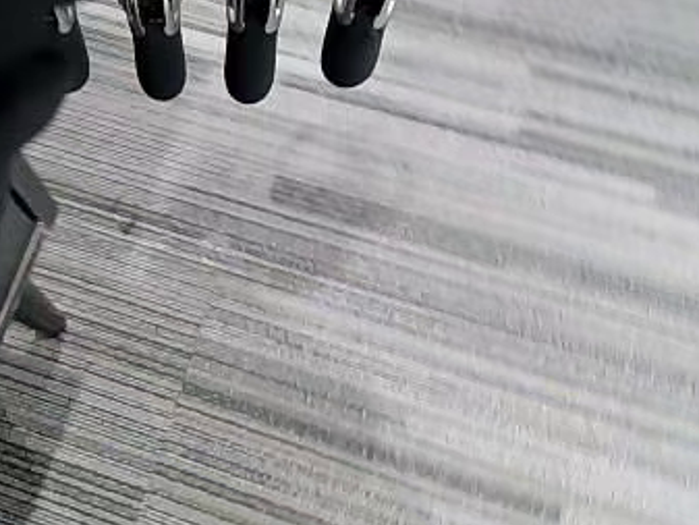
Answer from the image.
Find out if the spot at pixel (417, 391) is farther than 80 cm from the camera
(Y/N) N
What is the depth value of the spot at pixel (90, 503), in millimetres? approximately 530 mm
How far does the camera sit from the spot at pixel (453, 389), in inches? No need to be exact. approximately 24 in
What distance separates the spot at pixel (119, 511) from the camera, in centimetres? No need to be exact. approximately 53 cm
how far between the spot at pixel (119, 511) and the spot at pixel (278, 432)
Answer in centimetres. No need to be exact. approximately 15 cm
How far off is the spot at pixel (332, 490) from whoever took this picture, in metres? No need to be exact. approximately 0.57 m
